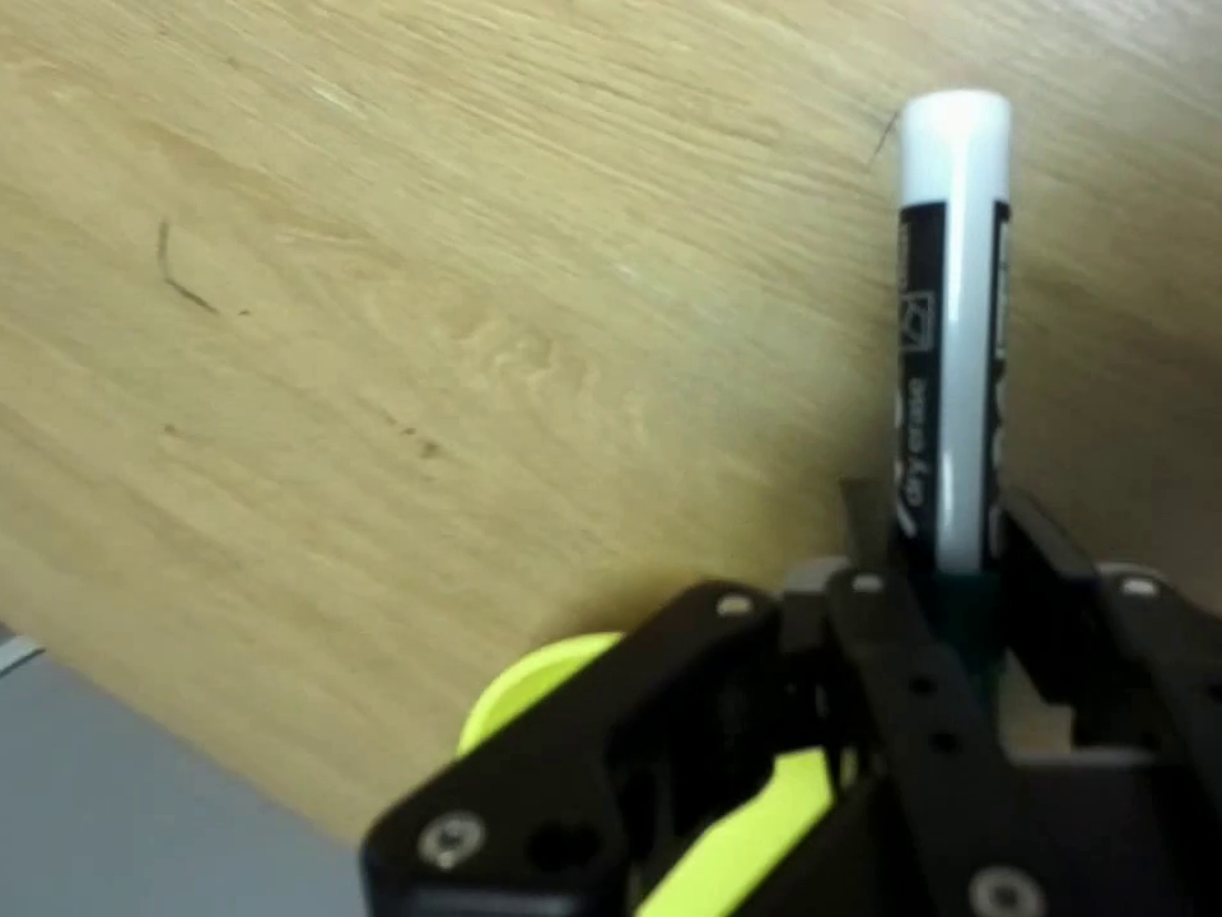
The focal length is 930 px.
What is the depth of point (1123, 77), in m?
0.248
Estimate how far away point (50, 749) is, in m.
0.859
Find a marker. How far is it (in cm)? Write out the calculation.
Position in the image: (956, 122)
Edge pixels: (950, 573), (955, 91)
Apparent span = sqrt((955 - 950)^2 + (573 - 91)^2) = 482 px
True span ≈ 7.5 cm
Distance = focal length * true span / apparent span = 930 * 7.5 / 482 = 14.5 cm
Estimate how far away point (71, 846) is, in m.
0.809
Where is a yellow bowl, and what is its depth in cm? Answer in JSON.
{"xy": [747, 842], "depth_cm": 38.6}
